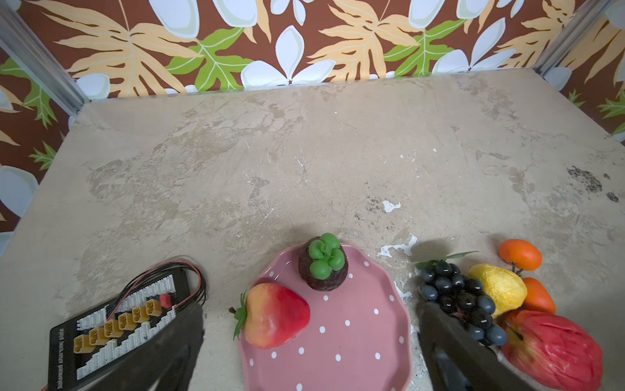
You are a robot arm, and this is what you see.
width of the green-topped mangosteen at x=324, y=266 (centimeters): 6
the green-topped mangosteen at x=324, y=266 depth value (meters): 0.24
